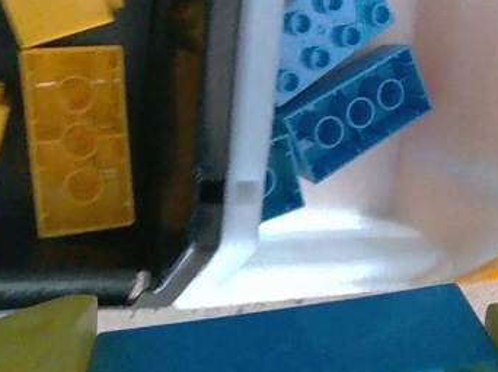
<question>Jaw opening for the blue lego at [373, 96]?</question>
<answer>0.03 meters</answer>
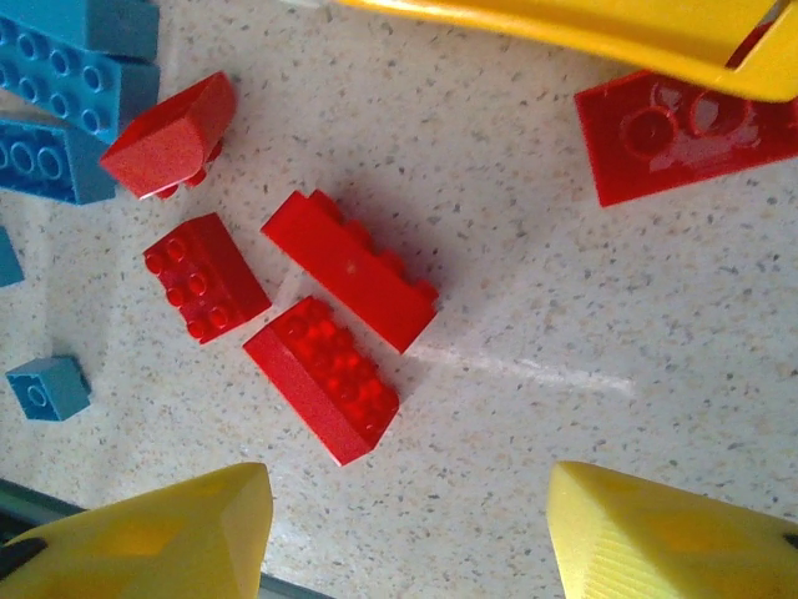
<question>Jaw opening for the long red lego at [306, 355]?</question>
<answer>0.03 meters</answer>
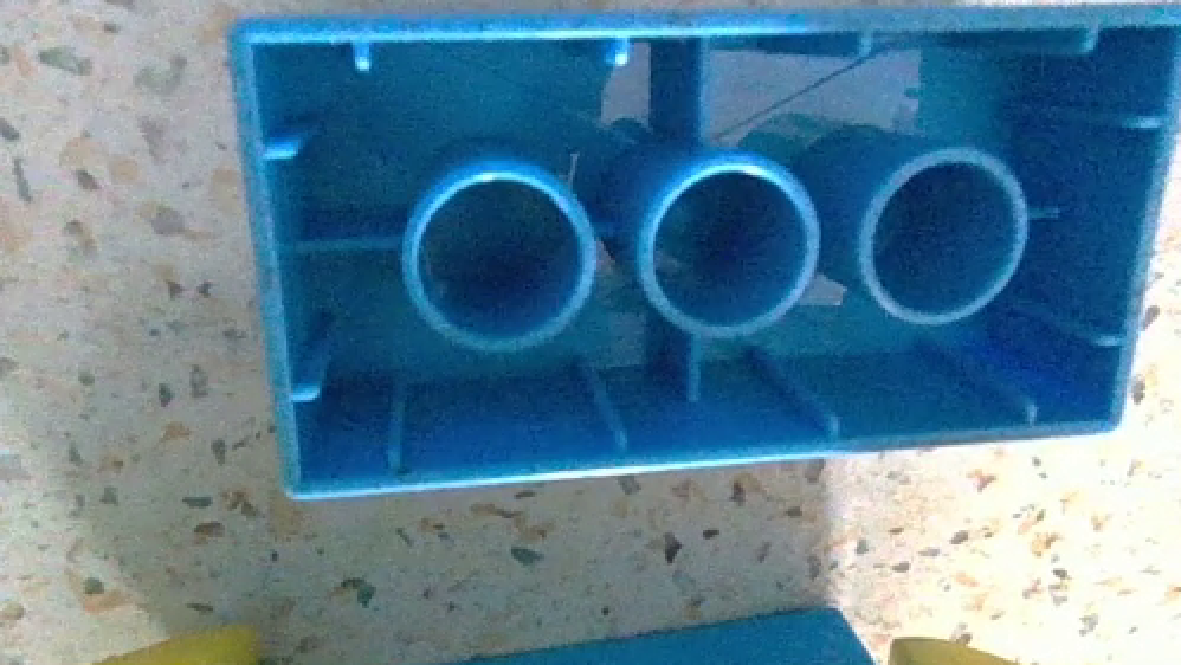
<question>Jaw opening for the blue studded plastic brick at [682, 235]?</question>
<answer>0.03 meters</answer>
